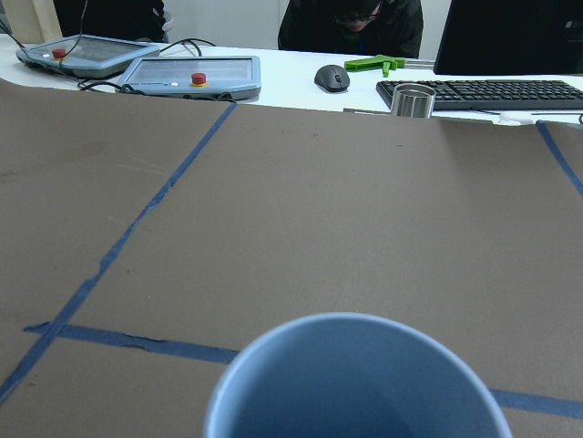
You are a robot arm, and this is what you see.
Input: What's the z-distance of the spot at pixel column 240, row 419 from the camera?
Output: About 0.147 m.
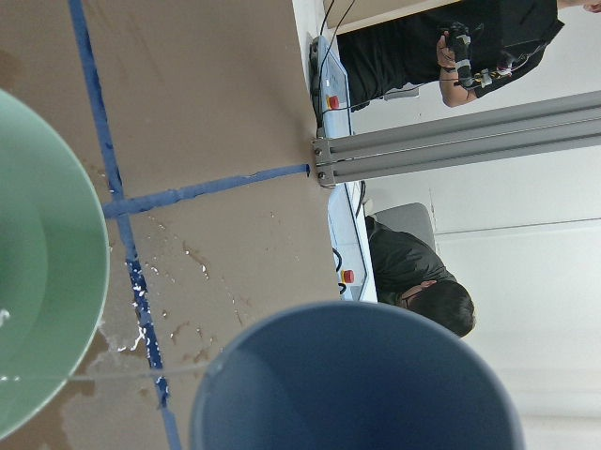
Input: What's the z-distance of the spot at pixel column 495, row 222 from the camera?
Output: About 2.363 m.
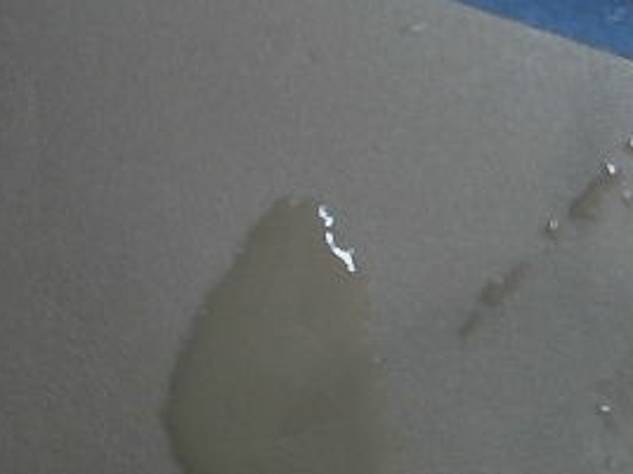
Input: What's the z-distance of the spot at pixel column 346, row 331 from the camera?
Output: About 0.165 m.
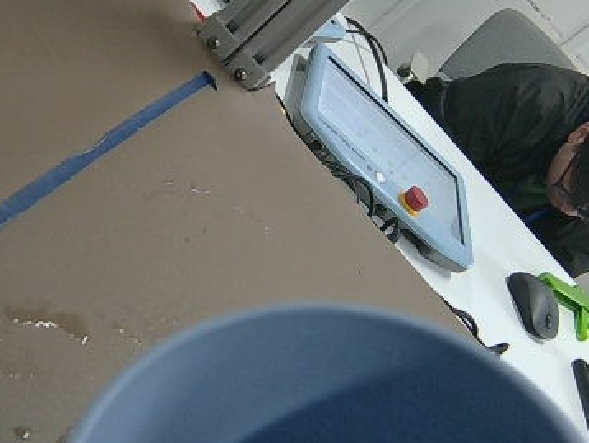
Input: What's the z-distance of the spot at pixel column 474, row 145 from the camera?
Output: About 1.515 m.
